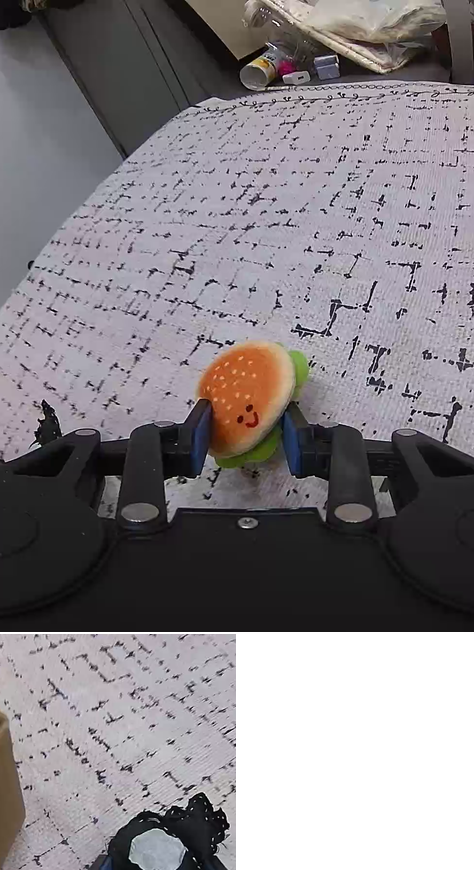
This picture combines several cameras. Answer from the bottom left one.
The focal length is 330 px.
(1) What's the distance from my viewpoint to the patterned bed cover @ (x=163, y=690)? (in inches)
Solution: The patterned bed cover @ (x=163, y=690) sits about 11.2 in away.
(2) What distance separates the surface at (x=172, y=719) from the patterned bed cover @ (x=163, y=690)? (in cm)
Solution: Approximately 3.5 cm.
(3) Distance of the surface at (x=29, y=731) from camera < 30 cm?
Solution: Yep.
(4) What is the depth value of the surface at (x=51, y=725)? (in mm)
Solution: About 241 mm.
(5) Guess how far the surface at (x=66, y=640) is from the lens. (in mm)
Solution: About 298 mm from the camera.
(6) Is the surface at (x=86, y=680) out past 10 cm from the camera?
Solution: Yep.
